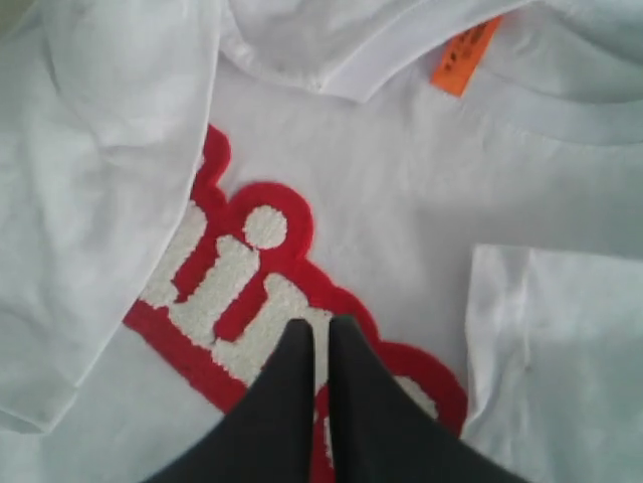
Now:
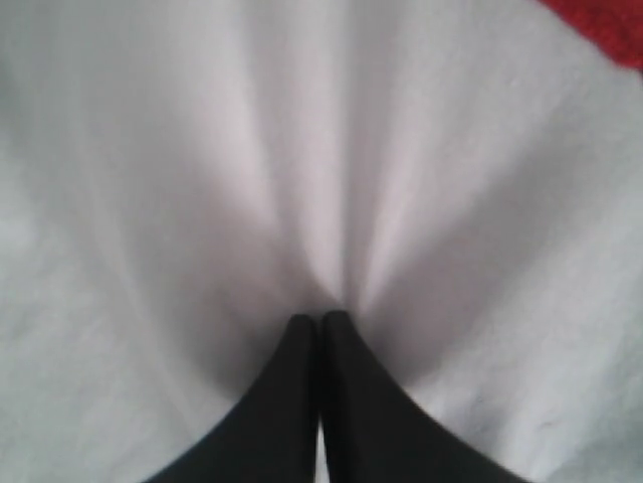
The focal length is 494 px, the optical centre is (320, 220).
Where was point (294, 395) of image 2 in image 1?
on the gripper
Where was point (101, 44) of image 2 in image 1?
out of view
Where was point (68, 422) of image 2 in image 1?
out of view
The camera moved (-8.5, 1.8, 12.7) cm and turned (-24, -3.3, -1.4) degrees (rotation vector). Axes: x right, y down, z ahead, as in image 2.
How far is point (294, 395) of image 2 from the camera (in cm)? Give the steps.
Same point in image 1: it moves with the camera, so can't triangulate
Depth ≈ 8.2 cm
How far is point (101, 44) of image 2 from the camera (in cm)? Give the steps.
Same point in image 1: out of view, so can't triangulate
Depth ≈ 10.1 cm
